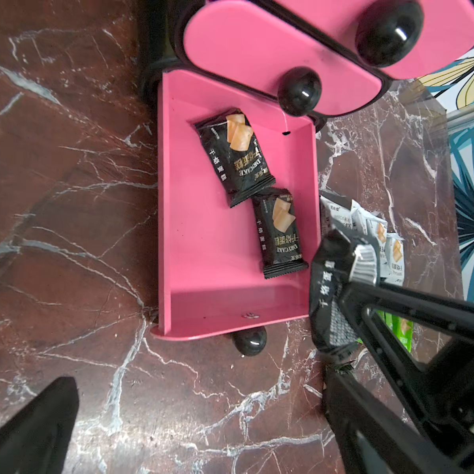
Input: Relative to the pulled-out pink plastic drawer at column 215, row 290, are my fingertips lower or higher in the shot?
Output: Lower.
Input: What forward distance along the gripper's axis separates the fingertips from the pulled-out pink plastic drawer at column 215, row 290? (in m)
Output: 0.129 metres.
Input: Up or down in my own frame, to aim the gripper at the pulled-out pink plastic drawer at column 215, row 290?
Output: Down.
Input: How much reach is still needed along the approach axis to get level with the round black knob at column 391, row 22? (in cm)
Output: 10.4 centimetres.
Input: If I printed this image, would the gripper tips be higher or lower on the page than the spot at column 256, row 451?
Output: Higher.
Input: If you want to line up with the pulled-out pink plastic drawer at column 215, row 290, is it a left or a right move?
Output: Right.
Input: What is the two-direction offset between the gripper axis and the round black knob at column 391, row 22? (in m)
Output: Right by 0.097 metres; up by 0.118 metres.
